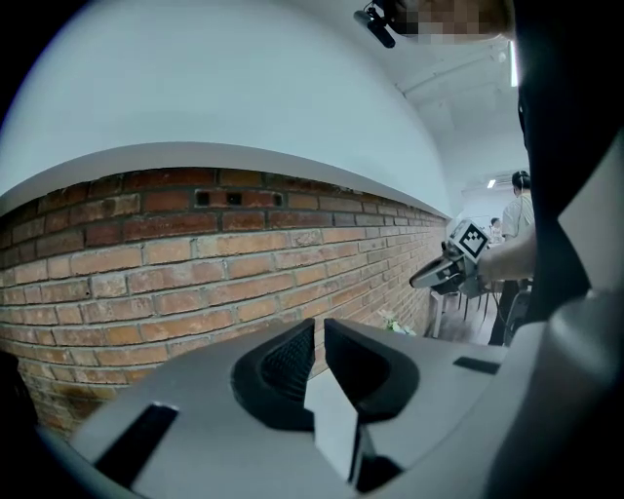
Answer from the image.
Which is farther from the spot the photo was taken from, pixel column 369, row 146 or pixel column 267, row 309?
pixel column 369, row 146
Which is farther from the spot the photo was taken from, pixel column 409, row 250 or pixel column 381, row 242?
pixel column 409, row 250
Which is farther from the spot the photo was taken from, pixel column 268, row 158 or pixel column 353, row 221?
pixel column 353, row 221
Find the distance between pixel column 316, row 311 and the camera. Give it in centimeters.
47.0 cm
